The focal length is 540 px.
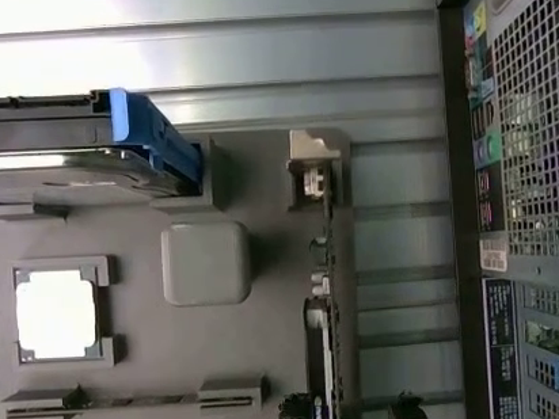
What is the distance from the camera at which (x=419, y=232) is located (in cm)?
32.1

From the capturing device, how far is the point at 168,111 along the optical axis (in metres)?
0.334

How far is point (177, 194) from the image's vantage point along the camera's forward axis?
0.283 meters

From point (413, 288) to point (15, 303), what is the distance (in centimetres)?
23.3

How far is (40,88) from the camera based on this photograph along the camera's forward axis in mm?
340

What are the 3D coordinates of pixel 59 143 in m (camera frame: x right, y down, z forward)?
(-0.069, -0.020, 0.176)

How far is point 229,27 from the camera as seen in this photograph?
0.335 meters

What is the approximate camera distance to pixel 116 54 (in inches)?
13.31

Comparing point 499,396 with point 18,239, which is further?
point 18,239

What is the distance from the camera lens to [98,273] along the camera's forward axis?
12.12 inches

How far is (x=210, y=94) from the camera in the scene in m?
0.333

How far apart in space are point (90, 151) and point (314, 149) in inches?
3.05

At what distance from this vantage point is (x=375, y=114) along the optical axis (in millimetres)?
327

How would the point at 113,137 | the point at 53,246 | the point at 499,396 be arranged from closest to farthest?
the point at 113,137
the point at 499,396
the point at 53,246

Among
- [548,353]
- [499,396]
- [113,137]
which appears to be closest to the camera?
[113,137]

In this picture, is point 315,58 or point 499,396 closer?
point 499,396

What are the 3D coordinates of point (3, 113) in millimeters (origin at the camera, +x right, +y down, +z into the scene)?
(-86, -30, 177)

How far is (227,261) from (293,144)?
0.175ft

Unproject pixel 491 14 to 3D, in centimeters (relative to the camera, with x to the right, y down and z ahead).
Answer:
(10.8, -9.9, 27.3)

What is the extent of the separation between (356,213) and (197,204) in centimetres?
9.8

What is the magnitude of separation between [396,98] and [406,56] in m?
0.026

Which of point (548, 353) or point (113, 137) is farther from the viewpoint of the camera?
point (548, 353)

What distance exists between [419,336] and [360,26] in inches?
7.57
